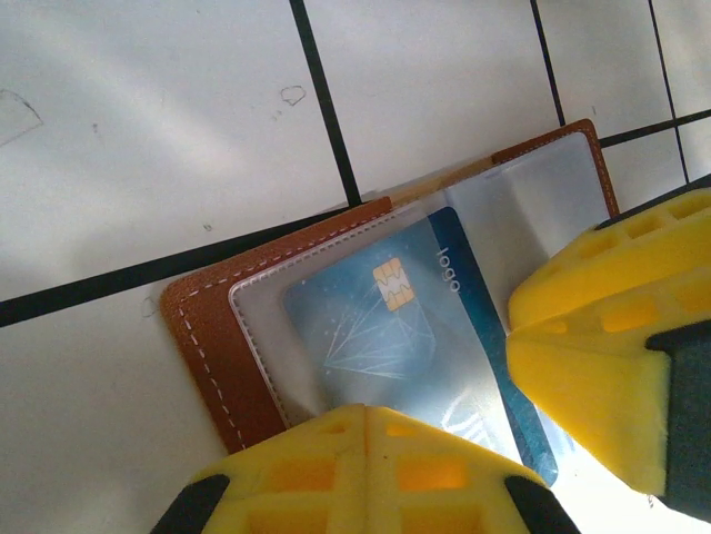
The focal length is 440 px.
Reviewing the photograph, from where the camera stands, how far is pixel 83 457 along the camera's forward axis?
7.4 centimetres

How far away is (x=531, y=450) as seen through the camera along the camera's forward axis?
12.5 cm

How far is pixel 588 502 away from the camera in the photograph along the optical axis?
0.501 ft

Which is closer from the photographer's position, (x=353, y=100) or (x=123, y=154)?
(x=123, y=154)

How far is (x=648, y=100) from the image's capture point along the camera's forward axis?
200mm

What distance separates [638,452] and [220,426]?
0.080 m

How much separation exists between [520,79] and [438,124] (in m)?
0.046

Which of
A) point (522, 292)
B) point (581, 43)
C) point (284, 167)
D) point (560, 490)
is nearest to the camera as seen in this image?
point (284, 167)

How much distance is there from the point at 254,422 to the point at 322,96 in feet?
0.246

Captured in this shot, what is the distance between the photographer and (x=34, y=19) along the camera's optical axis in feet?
0.245

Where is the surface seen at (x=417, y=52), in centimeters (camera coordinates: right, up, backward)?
(1.8, 6.1, -12.3)

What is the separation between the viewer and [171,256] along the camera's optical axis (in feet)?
0.276

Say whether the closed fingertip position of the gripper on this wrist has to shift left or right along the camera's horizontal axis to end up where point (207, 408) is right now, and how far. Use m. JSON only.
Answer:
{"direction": "left", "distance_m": 0.030}

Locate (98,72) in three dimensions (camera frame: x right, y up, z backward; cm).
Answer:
(-4.7, 3.6, -7.9)

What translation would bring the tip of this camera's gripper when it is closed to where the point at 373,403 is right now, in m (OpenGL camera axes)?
(0.003, 0.005, -0.003)

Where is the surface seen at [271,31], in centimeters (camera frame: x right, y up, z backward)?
(-1.9, 5.4, -9.9)

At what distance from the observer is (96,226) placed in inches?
3.05

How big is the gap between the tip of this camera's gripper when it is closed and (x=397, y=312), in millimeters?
27

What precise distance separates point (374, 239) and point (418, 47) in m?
0.060

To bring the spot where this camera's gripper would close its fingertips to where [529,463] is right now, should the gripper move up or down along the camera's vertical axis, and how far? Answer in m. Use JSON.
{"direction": "down", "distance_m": 0.021}

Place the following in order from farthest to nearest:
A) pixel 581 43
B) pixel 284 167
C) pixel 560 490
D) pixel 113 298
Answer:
pixel 581 43 > pixel 560 490 > pixel 284 167 > pixel 113 298

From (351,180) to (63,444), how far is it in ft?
0.257

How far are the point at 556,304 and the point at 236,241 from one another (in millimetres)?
85

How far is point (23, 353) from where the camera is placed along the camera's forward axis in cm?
7.1

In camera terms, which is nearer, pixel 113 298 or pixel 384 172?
pixel 113 298

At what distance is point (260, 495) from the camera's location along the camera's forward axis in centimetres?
6.0

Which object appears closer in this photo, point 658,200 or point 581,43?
point 658,200
